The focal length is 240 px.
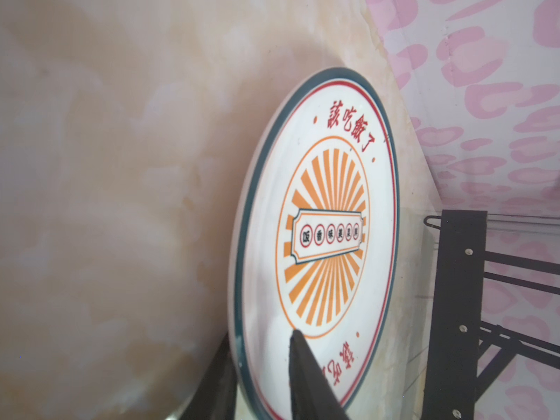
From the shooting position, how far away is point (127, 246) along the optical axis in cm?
6.3

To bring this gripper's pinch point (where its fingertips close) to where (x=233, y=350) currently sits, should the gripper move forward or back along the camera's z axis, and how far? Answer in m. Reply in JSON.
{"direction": "back", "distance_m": 0.021}

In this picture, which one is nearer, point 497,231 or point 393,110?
point 393,110

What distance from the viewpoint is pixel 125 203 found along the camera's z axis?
6.2 centimetres

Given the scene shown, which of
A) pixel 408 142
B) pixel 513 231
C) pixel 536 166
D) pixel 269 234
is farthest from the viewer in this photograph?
pixel 513 231

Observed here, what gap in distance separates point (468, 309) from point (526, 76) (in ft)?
0.851

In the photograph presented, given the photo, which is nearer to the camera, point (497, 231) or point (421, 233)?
point (421, 233)

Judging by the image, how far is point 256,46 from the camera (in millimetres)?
96

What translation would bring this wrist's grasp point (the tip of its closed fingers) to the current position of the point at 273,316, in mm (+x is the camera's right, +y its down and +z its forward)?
(5, -9, 6)

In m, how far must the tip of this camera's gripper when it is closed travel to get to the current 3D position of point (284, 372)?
0.021

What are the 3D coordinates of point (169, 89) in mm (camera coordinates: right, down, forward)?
(-34, -35, 69)

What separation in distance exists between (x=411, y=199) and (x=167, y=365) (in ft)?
1.058

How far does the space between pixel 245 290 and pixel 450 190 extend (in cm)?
62.2

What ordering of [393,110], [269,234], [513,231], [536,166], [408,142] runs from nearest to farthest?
1. [269,234]
2. [393,110]
3. [408,142]
4. [536,166]
5. [513,231]

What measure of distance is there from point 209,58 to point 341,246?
118 mm

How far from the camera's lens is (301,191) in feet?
0.369

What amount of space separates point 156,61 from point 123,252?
52 millimetres

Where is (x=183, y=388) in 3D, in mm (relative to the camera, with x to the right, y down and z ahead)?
(-34, 58, 79)

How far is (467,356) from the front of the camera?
317mm

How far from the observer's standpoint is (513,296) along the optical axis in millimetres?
606

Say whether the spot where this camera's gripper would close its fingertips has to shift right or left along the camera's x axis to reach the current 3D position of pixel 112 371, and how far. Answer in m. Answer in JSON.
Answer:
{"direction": "left", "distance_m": 0.039}

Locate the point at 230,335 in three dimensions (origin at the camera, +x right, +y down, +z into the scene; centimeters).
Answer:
(-1.5, 3.6, 7.1)

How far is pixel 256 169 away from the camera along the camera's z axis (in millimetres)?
72

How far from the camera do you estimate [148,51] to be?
64mm

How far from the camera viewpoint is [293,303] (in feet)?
0.369

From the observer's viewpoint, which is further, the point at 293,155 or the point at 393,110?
the point at 393,110

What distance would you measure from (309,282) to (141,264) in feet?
0.272
